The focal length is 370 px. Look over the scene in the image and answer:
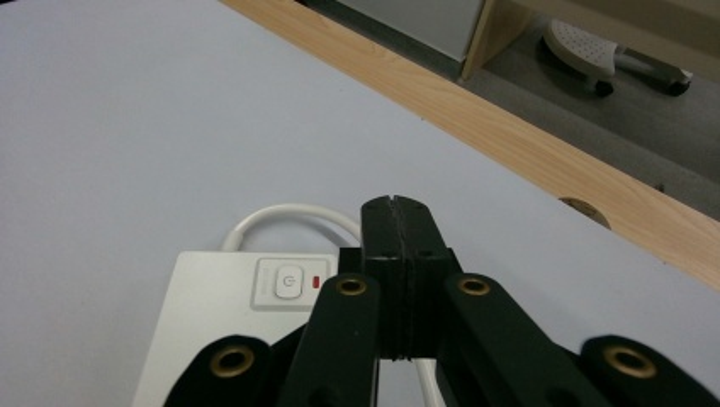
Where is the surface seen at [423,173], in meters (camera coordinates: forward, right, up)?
(0.278, 0.048, 0.022)

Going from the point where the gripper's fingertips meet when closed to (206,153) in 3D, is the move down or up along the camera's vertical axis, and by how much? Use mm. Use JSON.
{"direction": "up", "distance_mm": 43}

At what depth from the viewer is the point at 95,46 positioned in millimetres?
345

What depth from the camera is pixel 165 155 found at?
0.269 m

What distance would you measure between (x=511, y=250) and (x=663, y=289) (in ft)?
0.318

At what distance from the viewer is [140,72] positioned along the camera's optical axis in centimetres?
32.6

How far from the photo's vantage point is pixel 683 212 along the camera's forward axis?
0.304m

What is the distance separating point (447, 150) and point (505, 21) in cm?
137.4

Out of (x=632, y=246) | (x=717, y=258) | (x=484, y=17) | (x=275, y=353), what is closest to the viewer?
(x=275, y=353)

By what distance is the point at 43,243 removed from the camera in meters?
0.218

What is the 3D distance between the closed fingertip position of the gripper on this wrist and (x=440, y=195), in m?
0.162

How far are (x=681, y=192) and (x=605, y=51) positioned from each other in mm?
653

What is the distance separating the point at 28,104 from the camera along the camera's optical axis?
11.40 inches

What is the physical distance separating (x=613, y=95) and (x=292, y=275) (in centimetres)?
172.3

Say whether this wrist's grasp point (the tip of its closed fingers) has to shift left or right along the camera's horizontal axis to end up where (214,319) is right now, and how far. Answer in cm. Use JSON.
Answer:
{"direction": "left", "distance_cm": 7.8}

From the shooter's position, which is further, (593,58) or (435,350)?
(593,58)

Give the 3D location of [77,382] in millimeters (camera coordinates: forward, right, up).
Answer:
(175, -135, -86)

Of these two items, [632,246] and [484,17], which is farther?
[484,17]

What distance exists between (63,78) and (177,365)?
290 millimetres

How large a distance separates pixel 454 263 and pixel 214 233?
7.40 inches

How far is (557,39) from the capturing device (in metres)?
1.501

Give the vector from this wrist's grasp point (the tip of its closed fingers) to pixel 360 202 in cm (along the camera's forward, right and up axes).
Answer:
(14.5, -0.8, 0.7)

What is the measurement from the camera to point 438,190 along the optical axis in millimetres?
269

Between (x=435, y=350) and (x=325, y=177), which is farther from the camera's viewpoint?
(x=325, y=177)

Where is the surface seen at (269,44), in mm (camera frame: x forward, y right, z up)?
(370, -91, 160)

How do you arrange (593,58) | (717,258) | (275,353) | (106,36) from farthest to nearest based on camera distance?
(593,58), (106,36), (717,258), (275,353)

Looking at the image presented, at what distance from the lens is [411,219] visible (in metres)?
0.094
